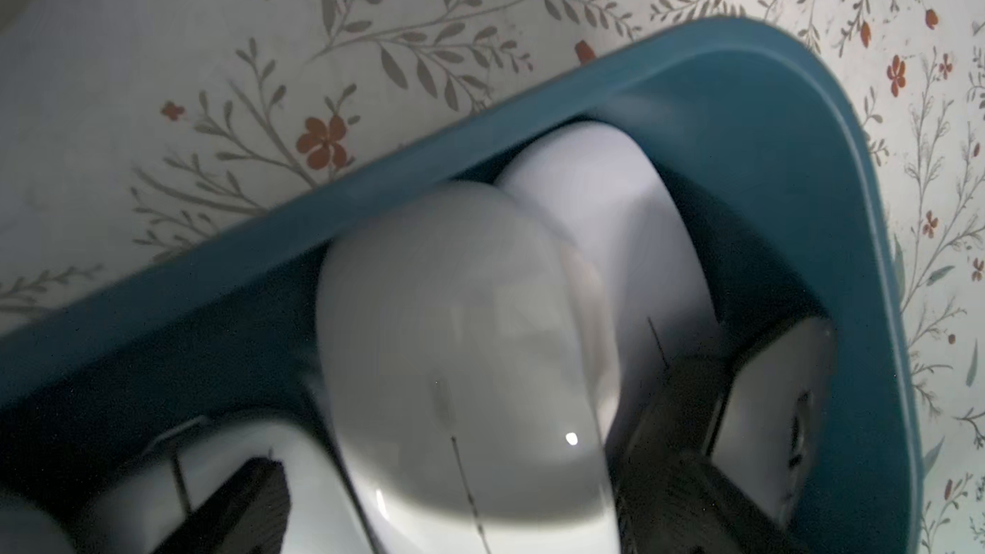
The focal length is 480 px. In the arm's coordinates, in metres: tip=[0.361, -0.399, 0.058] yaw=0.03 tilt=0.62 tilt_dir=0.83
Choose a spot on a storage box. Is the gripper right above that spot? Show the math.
Storage box: pixel (856, 198)
Spot straight below the gripper: (469, 478)
Error right in the picture ≈ 0.084 m
Error up in the picture ≈ 0.053 m
Picture right, in the arm's axes = (cos(yaw), sin(yaw)) = (cos(0.03), sin(0.03)) = (1.000, 0.030)
Picture up, in the arm's axes = (-sin(yaw), cos(yaw)) = (-0.030, 1.000)
Move = error right * picture right + error up * picture up = 0.084 * (1.000, 0.030) + 0.053 * (-0.030, 1.000) = (0.082, 0.056) m
New position = tip + move = (0.361, -0.399) + (0.082, 0.056) = (0.443, -0.343) m
Length of the move = sqrt(0.082^2 + 0.056^2) = 0.099 m
Lined up (within 0.02 m)? 0.099 >= 0.02, so no
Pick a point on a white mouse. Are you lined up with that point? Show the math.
White mouse: pixel (466, 360)
Spot straight below the gripper: (469, 478)
Error right in the picture ≈ 0.000 m
Error up in the picture ≈ 0.023 m
Picture right, in the arm's axes = (cos(yaw), sin(yaw)) = (cos(0.03), sin(0.03)) = (1.000, 0.030)
Picture up, in the arm's axes = (-sin(yaw), cos(yaw)) = (-0.030, 1.000)
Move = error right * picture right + error up * picture up = 0.000 * (1.000, 0.030) + 0.023 * (-0.030, 1.000) = (-0.001, 0.023) m
New position = tip + move = (0.361, -0.399) + (-0.001, 0.023) = (0.360, -0.376) m
Length of the move = sqrt((-0.001)^2 + 0.023^2) = 0.023 m
Lined up (within 0.02 m)? 0.023 >= 0.02, so no
